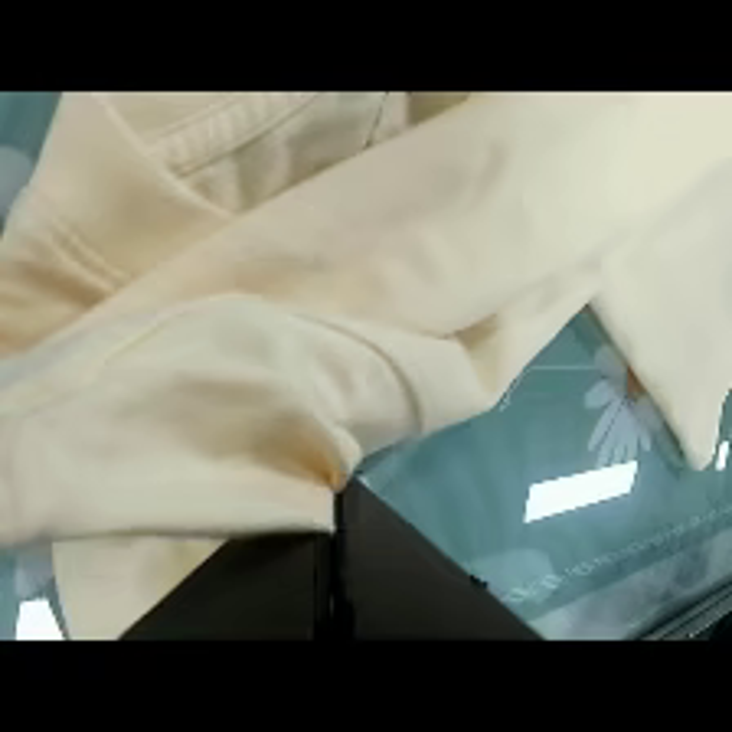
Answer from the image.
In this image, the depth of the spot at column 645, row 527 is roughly 50cm.
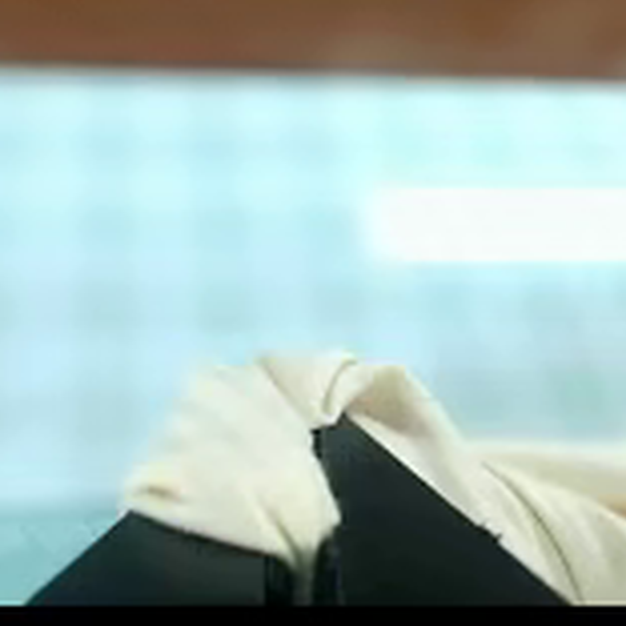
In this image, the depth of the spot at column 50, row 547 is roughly 51cm.
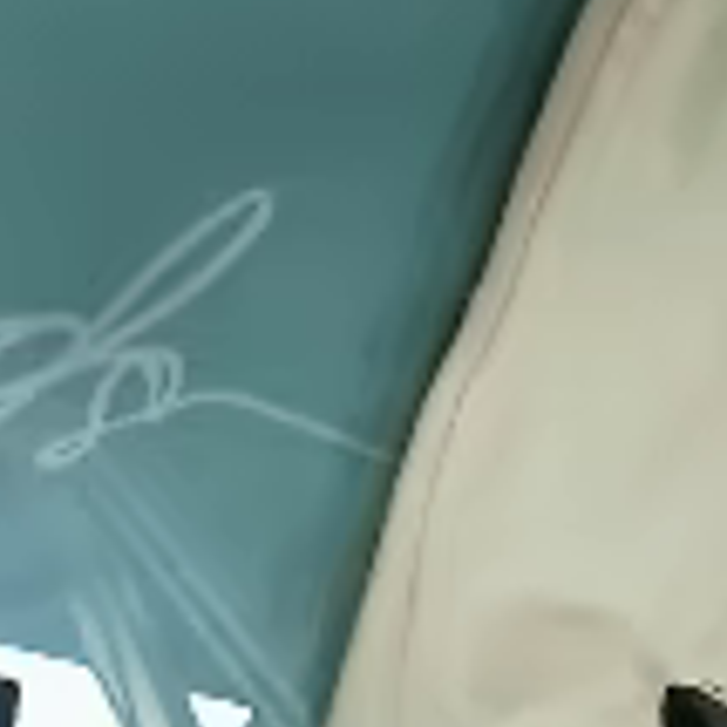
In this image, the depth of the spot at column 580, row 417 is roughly 28cm.
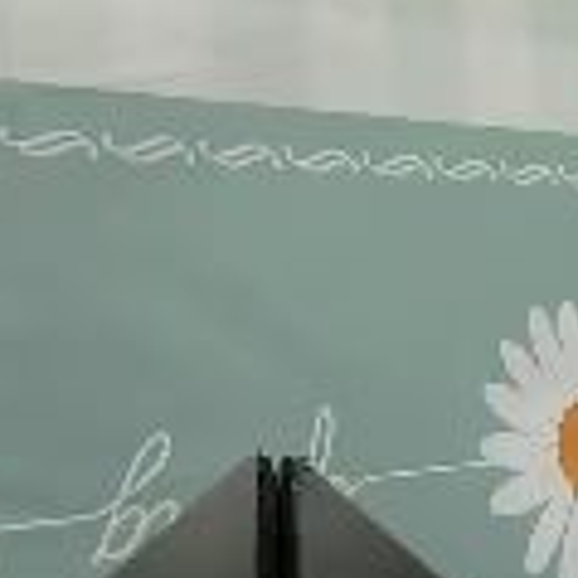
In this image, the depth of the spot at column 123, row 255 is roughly 37cm.
